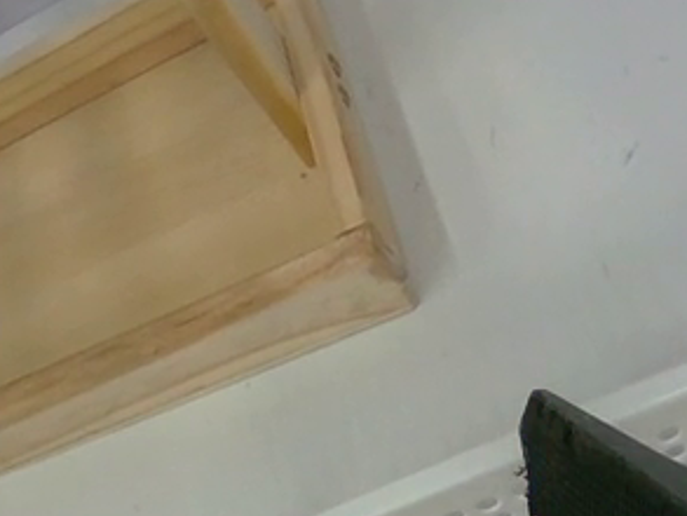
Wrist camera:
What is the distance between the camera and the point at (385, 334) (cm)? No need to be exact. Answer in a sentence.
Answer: From the viewpoint of this photo, the point at (385, 334) is 41 centimetres away.
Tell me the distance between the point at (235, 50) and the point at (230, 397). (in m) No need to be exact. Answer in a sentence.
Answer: The point at (235, 50) and the point at (230, 397) are 0.16 metres apart.
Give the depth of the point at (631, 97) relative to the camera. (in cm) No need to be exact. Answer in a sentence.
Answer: From the lens, the point at (631, 97) is about 42 centimetres away.
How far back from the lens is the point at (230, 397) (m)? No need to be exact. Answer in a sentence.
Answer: In camera coordinates, the point at (230, 397) has a depth of 0.43 metres.
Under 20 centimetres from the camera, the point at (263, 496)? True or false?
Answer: False
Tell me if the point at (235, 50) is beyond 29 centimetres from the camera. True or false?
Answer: True
